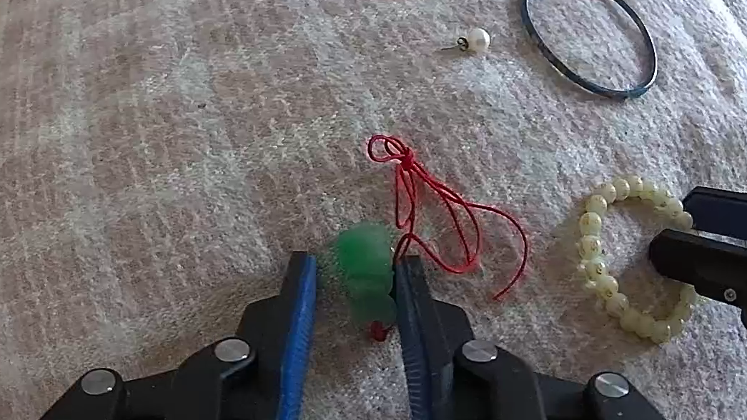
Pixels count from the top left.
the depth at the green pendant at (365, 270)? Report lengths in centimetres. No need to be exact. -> approximately 11 centimetres
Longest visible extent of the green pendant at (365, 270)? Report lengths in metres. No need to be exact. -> approximately 0.03 metres
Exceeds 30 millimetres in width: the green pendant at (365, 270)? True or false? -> false
